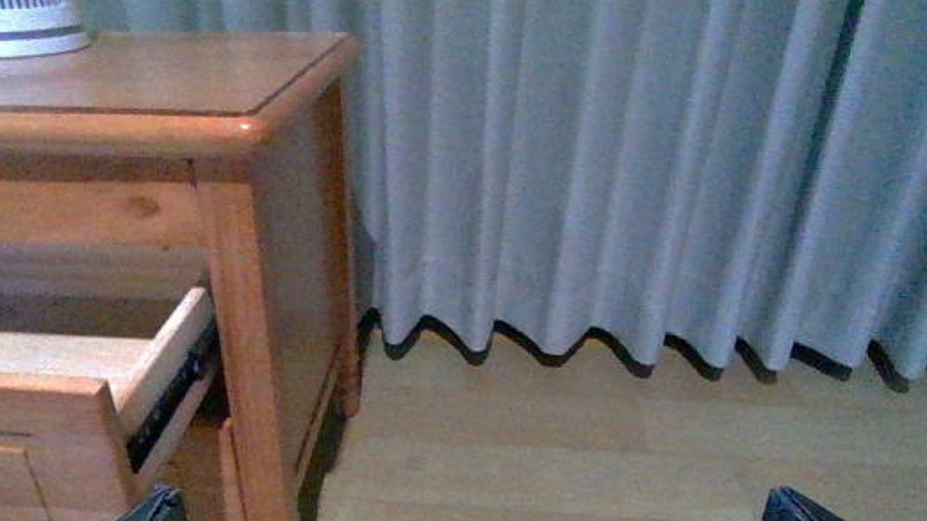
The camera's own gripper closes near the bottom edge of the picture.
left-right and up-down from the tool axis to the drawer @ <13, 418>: left 222 mm, down 149 mm
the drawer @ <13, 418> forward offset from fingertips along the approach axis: 233 mm
